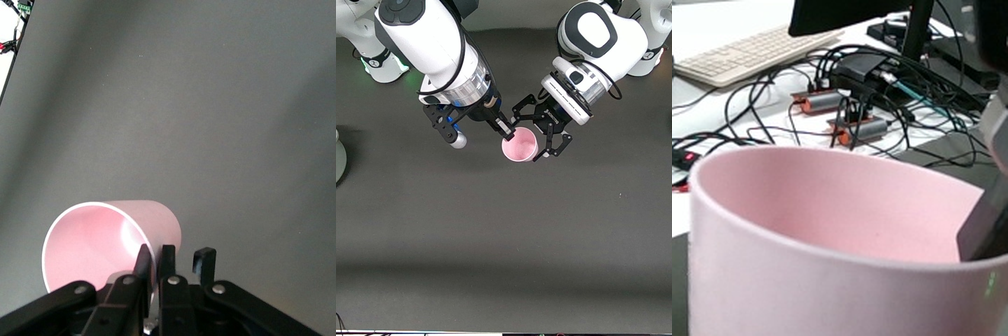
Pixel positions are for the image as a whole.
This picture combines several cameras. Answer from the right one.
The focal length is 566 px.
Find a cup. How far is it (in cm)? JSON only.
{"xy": [831, 322], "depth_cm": 10.4}
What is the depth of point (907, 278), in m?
0.103
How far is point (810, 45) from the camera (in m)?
1.208
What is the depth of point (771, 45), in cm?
116.0
